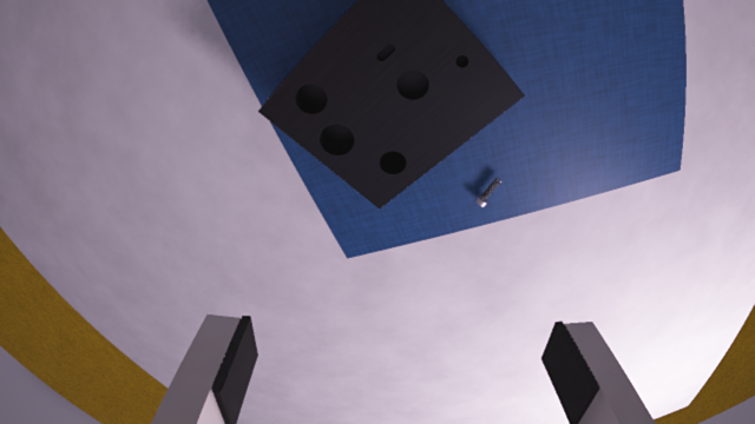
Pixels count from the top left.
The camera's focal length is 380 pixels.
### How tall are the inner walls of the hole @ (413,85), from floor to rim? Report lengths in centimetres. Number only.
1.1

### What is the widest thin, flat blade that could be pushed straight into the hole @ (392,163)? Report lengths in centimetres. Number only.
1.5

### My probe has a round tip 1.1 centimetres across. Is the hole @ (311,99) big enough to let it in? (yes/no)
yes

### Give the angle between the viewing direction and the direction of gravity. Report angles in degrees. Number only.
38

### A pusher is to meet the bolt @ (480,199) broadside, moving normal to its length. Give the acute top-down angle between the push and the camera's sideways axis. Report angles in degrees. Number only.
25

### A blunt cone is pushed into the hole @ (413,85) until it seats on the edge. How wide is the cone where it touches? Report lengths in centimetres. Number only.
1.6

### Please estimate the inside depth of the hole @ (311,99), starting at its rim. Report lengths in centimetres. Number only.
1.4

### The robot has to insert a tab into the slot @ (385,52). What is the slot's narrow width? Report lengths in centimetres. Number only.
0.5

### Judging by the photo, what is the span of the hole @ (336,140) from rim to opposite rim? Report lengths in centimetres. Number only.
1.9

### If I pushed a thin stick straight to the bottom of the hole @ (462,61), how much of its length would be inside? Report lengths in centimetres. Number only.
1.0

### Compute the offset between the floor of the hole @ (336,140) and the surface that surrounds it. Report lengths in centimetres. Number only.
1.4

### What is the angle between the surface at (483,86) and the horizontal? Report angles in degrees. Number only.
0

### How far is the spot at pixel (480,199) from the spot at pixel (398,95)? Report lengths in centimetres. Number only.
10.9

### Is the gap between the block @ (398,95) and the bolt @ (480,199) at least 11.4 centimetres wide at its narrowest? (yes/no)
no

